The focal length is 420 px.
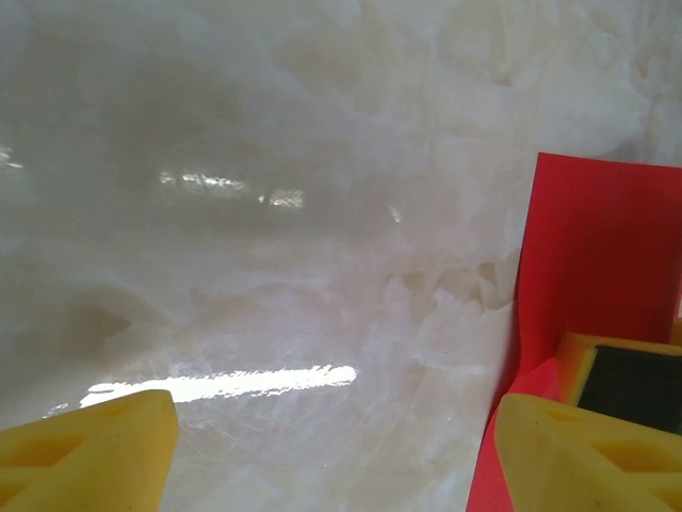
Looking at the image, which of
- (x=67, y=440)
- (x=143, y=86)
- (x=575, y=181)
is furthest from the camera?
(x=575, y=181)

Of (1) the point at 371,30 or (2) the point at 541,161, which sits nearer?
(1) the point at 371,30

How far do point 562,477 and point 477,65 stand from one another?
0.122 m

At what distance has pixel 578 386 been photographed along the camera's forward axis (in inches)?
5.89

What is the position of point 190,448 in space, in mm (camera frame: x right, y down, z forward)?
(-42, 56, 122)

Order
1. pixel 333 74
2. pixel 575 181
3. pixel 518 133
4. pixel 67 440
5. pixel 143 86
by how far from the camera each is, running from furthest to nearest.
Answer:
pixel 575 181
pixel 518 133
pixel 333 74
pixel 143 86
pixel 67 440

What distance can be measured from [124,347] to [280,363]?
0.148ft

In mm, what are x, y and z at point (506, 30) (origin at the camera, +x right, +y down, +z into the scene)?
(58, -77, 139)

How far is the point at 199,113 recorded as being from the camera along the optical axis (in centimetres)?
10.1

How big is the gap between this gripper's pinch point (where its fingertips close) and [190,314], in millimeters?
48

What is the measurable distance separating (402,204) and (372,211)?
0.012 m

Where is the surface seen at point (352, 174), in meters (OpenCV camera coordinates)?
(0.005, -0.025, 0.125)

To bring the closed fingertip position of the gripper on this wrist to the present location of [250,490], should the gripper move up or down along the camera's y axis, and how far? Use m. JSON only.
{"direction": "down", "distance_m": 0.041}

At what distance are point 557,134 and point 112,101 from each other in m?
0.156

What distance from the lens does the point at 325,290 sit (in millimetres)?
131

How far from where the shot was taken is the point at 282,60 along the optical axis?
0.352 ft

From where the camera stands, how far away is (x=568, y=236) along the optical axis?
18.4 centimetres

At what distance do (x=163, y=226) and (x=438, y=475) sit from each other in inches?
6.14

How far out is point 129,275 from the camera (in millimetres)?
103

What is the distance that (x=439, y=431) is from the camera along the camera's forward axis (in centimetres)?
17.5

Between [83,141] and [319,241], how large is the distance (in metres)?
0.065

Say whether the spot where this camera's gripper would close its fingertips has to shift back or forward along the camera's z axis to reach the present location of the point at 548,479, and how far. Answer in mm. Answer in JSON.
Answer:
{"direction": "back", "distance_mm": 20}

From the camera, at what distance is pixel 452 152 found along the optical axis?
0.464 feet

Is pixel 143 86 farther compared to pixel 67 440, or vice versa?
pixel 143 86

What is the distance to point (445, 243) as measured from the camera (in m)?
0.150

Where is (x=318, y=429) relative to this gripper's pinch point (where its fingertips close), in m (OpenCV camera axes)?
(-0.006, 0.024, 0.050)

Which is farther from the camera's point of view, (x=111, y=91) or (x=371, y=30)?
(x=371, y=30)
